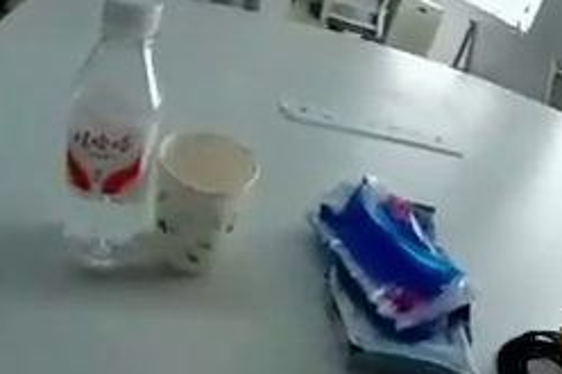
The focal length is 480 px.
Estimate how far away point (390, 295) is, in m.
0.343
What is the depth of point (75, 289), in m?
0.287
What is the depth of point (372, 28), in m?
3.353
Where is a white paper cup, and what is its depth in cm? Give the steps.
Location: (207, 171)
Edge pixels: (202, 269), (208, 135)
Size in the image = √((208 − 202)² + (269 − 135)²) = 134 px
Actual size ≈ 9.4 cm
Depth = focal length × actual size / size in the image = 480 × 9.4 / 134 = 33.7 cm
